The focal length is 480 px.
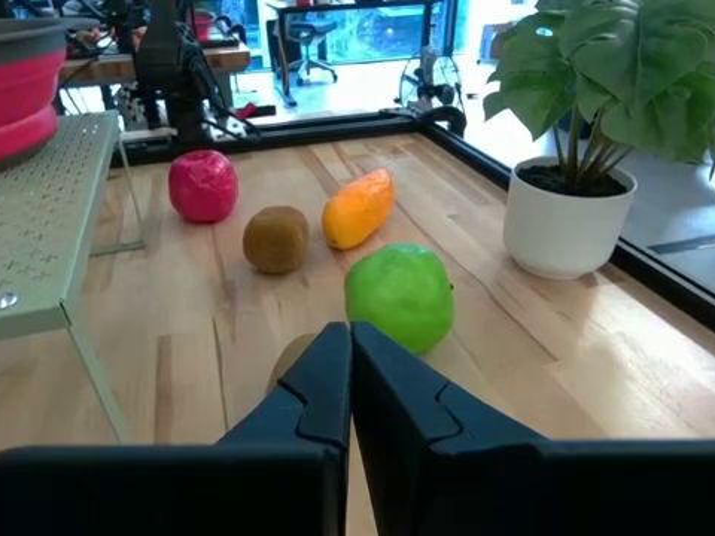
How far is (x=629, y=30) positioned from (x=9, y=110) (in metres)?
0.377

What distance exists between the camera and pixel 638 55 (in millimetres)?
299

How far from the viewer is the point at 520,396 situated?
1.063ft

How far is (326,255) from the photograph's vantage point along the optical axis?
0.471 m

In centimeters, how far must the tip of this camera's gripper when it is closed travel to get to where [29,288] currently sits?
15.3

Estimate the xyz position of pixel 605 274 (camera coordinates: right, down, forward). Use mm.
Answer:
(216, 6, 446)

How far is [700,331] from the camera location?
0.381m

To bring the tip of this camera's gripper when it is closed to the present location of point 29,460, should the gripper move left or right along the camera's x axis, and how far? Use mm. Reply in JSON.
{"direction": "left", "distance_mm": 23}

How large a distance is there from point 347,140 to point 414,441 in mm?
742

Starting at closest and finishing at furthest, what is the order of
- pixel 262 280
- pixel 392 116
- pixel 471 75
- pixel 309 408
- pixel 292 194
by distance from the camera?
pixel 309 408 → pixel 262 280 → pixel 292 194 → pixel 392 116 → pixel 471 75

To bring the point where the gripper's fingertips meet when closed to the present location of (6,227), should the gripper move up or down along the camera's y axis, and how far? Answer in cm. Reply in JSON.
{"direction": "up", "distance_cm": 3.9}

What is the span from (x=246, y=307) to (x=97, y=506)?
37.5 centimetres

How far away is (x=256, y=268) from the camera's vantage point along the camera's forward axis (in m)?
0.449

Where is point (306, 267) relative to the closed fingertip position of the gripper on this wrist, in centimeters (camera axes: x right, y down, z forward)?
(-4.9, -1.9, 34.3)

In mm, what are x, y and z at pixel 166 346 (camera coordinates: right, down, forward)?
(-146, 59, 356)

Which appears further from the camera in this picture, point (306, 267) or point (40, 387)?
point (306, 267)

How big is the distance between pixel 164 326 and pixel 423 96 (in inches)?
133.08

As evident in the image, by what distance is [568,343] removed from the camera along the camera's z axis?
1.210ft

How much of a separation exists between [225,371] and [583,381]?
24.2 cm

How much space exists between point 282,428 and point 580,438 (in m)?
0.286

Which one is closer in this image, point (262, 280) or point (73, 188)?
point (73, 188)

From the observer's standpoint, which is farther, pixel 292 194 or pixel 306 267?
pixel 292 194

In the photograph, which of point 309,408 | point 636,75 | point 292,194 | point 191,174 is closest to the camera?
point 309,408

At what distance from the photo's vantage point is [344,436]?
0.202ft

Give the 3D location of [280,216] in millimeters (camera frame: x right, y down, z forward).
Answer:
(-69, -46, 425)

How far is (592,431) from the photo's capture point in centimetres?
30.2

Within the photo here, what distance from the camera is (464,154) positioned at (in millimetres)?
688
